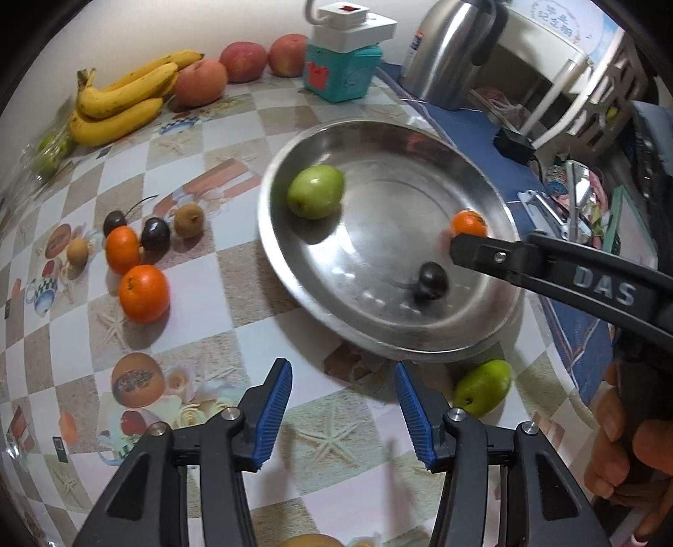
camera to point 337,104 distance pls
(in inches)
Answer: 10.6 inches
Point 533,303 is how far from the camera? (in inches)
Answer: 8.7 inches
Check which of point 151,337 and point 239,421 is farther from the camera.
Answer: point 151,337
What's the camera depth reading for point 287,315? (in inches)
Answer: 6.9 inches
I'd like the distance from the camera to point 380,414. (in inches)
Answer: 6.4 inches
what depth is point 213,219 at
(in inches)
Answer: 7.4 inches
